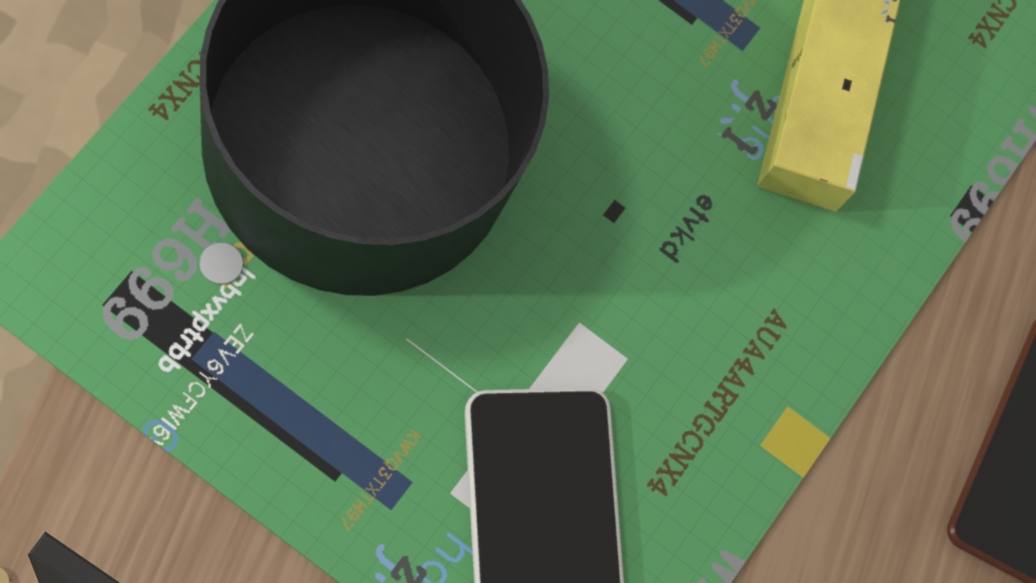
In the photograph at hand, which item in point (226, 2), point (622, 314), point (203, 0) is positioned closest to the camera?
point (226, 2)

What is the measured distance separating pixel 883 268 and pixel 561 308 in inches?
7.10

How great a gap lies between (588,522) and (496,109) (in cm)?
22.7

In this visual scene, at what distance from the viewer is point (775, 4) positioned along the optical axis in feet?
3.790

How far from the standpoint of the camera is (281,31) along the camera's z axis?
1.099m

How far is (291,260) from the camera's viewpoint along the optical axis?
3.389 ft

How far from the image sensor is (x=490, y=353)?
1071 millimetres

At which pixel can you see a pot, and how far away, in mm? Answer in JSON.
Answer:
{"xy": [368, 132], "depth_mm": 1090}

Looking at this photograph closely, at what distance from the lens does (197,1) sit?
1843 mm

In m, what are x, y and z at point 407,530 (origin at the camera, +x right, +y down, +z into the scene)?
(-0.055, 0.120, 1.038)

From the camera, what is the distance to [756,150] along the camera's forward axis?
112.8 centimetres

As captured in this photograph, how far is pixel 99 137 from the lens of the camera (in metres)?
1.070

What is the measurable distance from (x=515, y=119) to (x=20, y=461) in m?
0.306

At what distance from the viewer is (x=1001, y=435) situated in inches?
43.22

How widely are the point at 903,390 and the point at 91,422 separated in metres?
0.425

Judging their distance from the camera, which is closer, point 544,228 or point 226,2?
point 226,2

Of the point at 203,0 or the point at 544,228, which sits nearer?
the point at 544,228

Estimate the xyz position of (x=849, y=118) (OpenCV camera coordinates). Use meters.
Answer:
(0.177, -0.092, 1.104)
